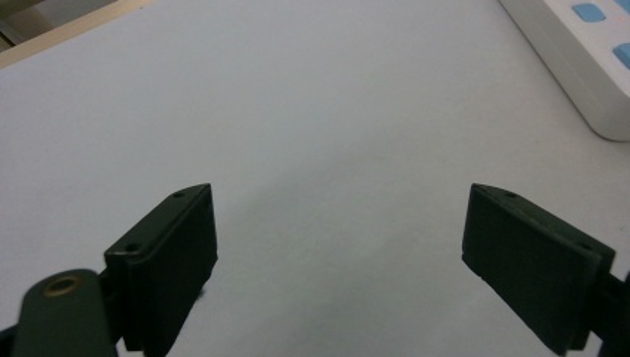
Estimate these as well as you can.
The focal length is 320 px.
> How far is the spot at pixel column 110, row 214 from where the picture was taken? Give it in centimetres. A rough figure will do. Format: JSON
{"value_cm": 20}
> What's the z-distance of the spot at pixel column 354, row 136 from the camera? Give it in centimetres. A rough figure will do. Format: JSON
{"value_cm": 20}
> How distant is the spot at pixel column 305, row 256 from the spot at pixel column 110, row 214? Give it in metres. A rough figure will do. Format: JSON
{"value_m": 0.13}
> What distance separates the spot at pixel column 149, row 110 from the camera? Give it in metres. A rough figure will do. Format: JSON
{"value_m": 0.25}
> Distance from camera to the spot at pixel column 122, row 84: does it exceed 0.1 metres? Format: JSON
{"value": true}
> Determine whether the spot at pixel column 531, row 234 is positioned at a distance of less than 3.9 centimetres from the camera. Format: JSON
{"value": false}
